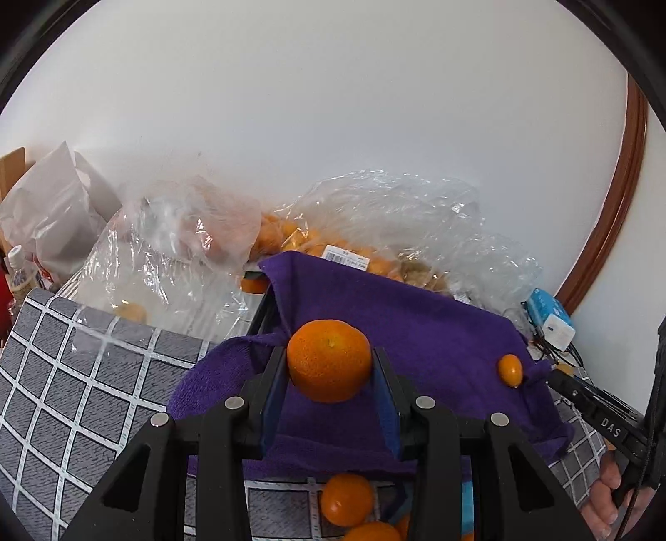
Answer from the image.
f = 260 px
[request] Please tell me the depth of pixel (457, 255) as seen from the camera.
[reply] 0.362 metres
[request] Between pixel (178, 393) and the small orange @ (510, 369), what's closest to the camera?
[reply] pixel (178, 393)
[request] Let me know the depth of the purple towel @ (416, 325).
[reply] 0.289 metres
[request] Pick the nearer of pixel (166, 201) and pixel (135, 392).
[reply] pixel (135, 392)
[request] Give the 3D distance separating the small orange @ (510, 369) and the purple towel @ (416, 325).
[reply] 0.132 metres
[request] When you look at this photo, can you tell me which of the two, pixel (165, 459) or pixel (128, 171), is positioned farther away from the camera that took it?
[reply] pixel (128, 171)
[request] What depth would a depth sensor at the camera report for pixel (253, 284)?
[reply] 0.269 metres
